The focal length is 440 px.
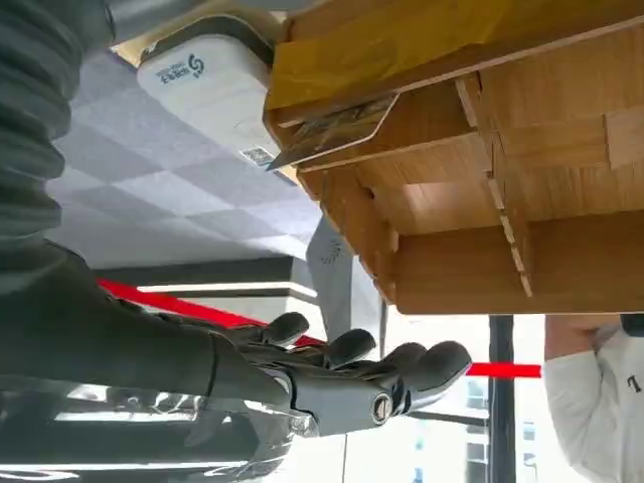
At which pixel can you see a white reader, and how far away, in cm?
(212, 85), 26.6 cm

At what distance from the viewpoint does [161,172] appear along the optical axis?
7.519 feet

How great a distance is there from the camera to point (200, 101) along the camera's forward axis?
0.929 ft

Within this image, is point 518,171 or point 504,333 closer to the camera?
point 518,171

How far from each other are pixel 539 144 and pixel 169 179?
235.5cm

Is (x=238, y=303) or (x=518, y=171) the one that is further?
(x=238, y=303)

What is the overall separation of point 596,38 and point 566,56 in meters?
0.012

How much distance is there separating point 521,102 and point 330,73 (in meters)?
0.091

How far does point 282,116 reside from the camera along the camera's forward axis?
0.226 meters

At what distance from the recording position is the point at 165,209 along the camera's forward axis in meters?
2.810

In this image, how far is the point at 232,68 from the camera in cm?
25.1

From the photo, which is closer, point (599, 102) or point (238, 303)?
point (599, 102)

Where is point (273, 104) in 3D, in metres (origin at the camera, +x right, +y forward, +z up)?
(-0.025, 0.226, 0.070)

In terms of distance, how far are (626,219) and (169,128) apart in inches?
73.94

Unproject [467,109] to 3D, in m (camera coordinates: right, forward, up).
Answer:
(0.063, 0.184, 0.057)

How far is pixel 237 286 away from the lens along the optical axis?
3634 millimetres

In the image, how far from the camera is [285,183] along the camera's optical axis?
7.587ft

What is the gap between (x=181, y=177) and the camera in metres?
2.341

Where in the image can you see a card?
(334, 132)
